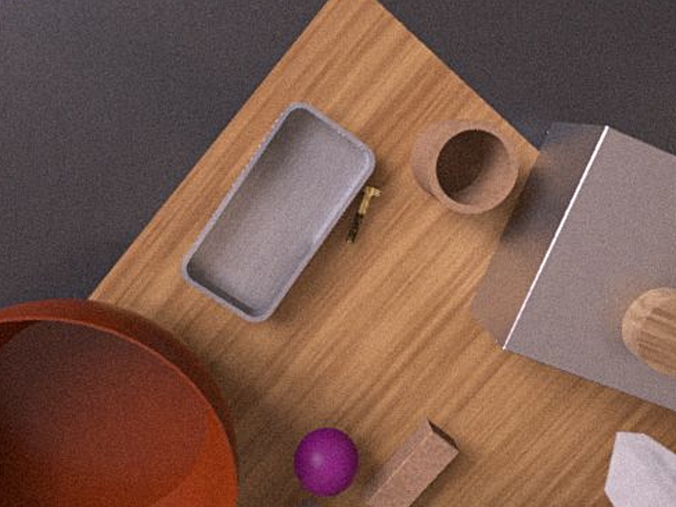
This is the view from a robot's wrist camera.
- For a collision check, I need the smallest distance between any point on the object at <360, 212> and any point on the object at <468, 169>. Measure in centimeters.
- about 2.0 cm
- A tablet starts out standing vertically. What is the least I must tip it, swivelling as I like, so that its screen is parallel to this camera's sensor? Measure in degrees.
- about 76°
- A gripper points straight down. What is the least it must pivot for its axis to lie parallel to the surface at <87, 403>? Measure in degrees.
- about 90°
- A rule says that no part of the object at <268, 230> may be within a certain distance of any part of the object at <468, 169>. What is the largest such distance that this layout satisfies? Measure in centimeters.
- about 2.2 cm
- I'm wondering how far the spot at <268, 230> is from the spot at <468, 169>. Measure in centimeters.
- about 11.6 cm
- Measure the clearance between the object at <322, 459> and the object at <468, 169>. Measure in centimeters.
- about 14.3 cm
